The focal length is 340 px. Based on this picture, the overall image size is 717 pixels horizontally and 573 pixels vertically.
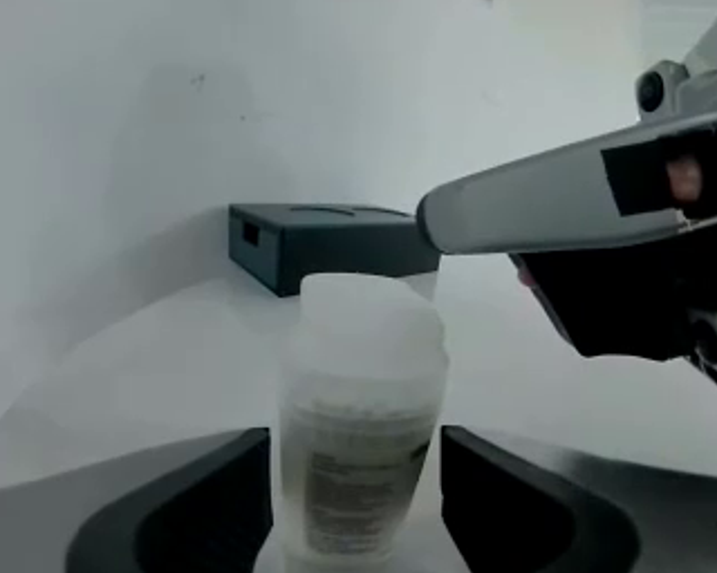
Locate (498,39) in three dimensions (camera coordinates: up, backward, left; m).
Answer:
(0.537, -0.596, -0.304)

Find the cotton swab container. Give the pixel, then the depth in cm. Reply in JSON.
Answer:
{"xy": [361, 446], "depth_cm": 7.4}

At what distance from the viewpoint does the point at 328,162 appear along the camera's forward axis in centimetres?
45.6

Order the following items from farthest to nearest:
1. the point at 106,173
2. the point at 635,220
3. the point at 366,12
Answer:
1. the point at 366,12
2. the point at 106,173
3. the point at 635,220

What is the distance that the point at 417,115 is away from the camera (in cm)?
52.8

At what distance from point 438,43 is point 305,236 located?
466 millimetres

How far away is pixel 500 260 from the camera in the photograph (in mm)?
569

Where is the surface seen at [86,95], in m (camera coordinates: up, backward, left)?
(0.187, -0.255, 0.273)

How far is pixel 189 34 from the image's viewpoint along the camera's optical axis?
0.958ft

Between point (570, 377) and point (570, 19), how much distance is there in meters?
1.165

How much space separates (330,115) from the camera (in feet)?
1.421

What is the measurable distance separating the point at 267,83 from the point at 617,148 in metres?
0.404

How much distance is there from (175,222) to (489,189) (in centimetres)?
36.5

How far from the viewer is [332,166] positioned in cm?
46.3

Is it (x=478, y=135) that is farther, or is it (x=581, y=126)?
(x=581, y=126)

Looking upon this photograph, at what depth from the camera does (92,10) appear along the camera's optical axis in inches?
8.80

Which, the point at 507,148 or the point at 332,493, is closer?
the point at 332,493

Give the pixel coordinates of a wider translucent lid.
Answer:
(373, 321)

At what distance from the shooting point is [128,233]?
32.9cm
